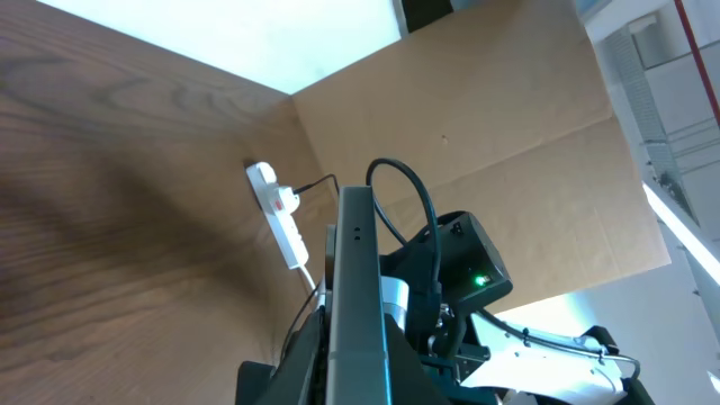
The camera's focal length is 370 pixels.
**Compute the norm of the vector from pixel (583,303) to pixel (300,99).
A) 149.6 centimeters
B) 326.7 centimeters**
B

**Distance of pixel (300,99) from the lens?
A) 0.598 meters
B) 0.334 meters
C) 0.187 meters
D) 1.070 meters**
D

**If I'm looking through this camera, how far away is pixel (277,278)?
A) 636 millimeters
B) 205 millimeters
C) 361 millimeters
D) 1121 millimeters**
A

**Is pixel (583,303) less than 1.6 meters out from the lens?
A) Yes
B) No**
B

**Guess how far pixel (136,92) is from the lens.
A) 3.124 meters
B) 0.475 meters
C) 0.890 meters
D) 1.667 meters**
B

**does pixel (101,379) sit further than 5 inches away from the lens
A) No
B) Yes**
B

